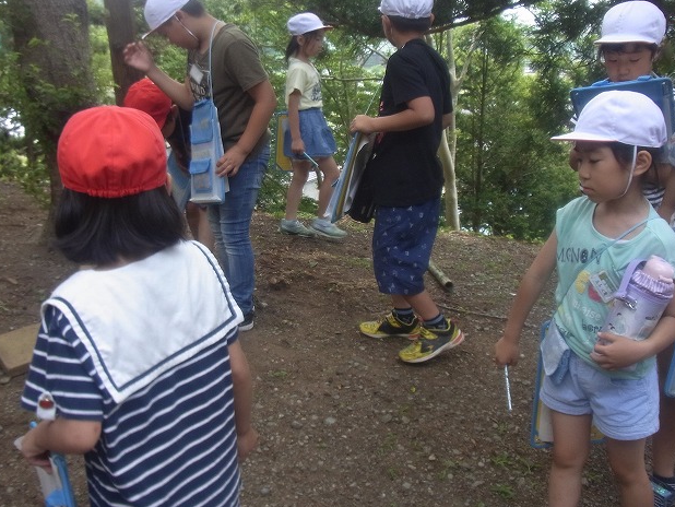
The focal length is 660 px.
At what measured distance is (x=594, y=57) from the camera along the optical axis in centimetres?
693

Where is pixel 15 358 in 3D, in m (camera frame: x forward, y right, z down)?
(3.03, -1.47, 0.48)

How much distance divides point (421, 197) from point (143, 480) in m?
2.12

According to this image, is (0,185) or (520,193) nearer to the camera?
(0,185)

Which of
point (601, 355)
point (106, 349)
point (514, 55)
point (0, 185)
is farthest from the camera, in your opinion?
point (514, 55)

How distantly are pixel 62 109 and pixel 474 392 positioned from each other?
259 cm

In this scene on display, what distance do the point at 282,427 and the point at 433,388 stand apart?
782 millimetres

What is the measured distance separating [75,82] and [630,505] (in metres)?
3.29

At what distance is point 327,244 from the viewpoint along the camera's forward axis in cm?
533

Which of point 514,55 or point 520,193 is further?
point 520,193

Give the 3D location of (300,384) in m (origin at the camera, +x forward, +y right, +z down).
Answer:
(3.19, -0.18, 0.63)

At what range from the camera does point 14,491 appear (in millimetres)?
2455

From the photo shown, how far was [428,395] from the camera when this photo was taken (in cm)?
316

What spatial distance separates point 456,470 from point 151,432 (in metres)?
1.73

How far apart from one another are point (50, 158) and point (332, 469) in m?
2.32

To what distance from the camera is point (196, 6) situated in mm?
3068

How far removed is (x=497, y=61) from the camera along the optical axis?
1821cm

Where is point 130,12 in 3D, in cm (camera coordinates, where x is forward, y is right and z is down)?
(507, -158, -184)

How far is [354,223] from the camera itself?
21.0 ft

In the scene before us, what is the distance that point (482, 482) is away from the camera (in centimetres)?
264

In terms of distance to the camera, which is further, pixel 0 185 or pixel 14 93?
pixel 0 185

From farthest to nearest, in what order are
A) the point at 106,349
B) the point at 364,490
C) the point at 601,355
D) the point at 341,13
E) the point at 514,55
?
the point at 514,55
the point at 341,13
the point at 364,490
the point at 601,355
the point at 106,349

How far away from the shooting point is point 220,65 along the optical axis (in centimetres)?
313
